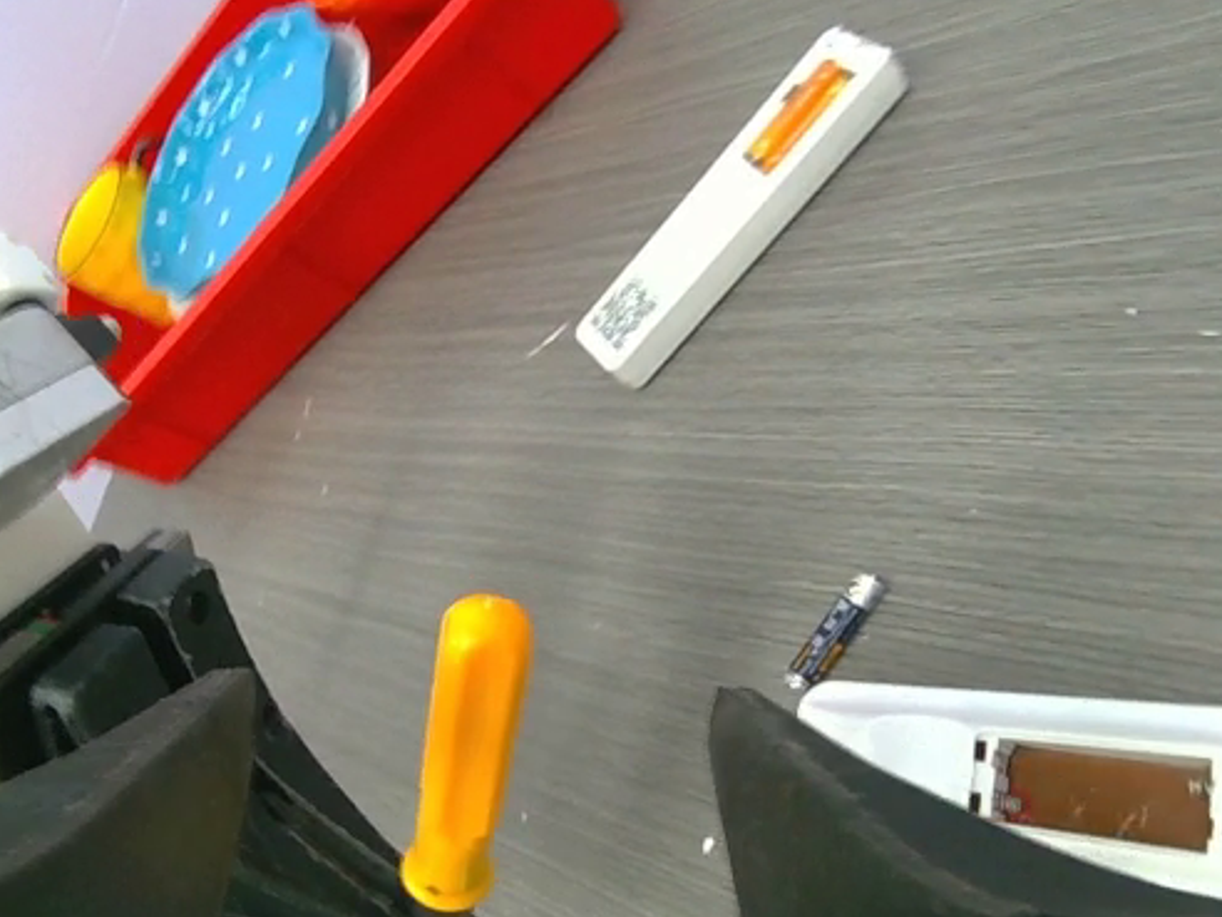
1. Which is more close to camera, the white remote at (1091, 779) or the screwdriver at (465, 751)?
screwdriver
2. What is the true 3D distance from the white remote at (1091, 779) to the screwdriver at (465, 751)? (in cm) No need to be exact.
16
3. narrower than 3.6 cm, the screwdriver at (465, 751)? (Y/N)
Y
